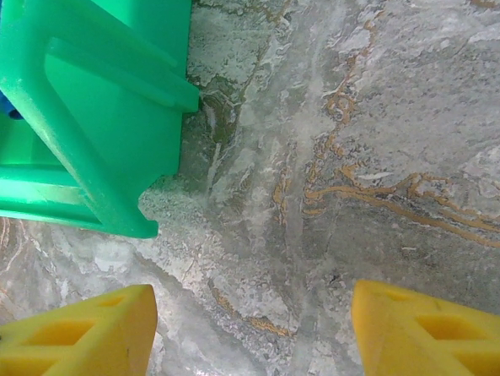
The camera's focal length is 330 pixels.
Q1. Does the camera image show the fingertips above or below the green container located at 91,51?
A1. below

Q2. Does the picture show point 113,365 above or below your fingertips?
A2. below

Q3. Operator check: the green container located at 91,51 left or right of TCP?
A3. left

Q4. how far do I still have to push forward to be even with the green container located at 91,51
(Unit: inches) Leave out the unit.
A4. 1

